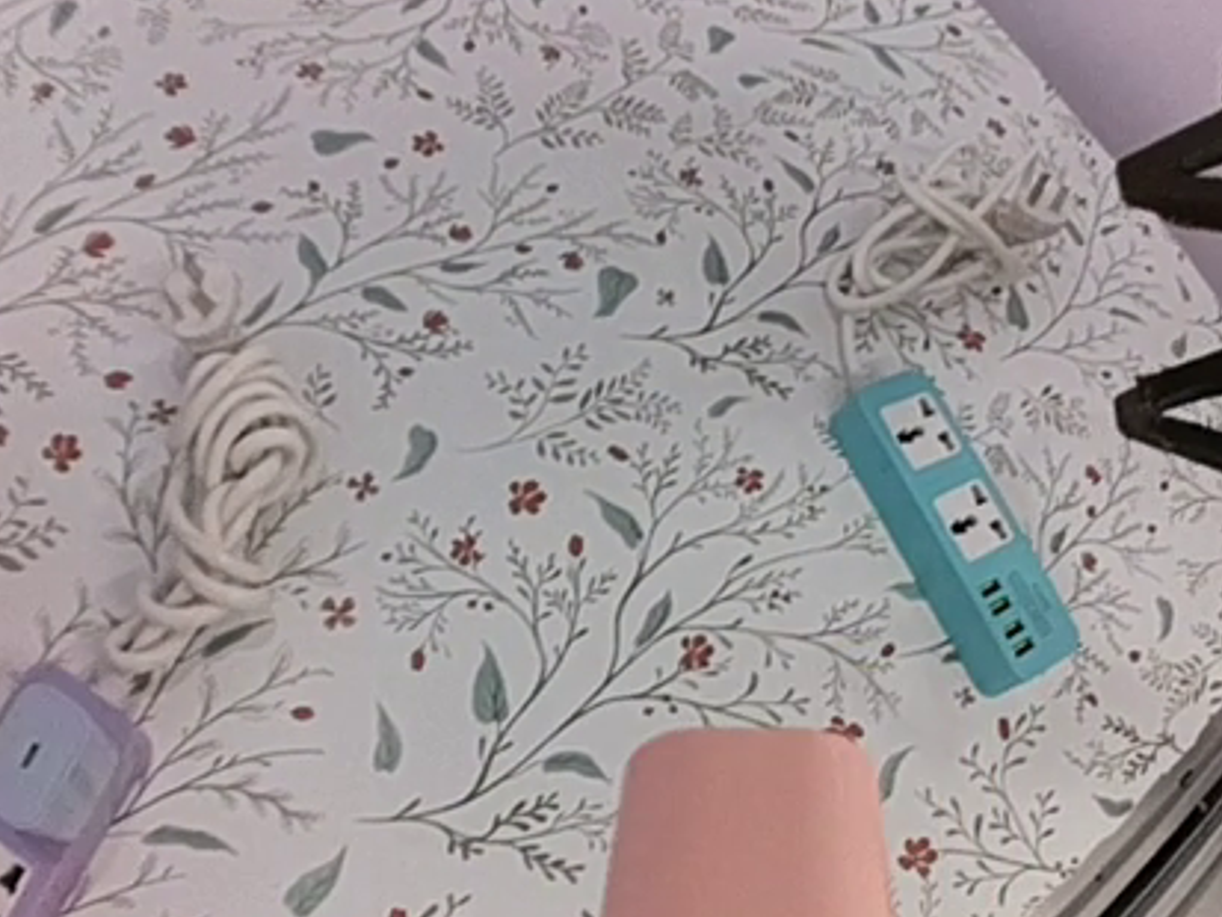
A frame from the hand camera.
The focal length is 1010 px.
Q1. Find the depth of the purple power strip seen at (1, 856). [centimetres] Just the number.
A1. 25.7

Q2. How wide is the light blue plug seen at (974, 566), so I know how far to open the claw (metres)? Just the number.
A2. 0.055

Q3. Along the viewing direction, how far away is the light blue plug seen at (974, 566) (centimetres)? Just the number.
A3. 45.3

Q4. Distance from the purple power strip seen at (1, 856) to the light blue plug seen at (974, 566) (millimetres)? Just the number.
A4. 411

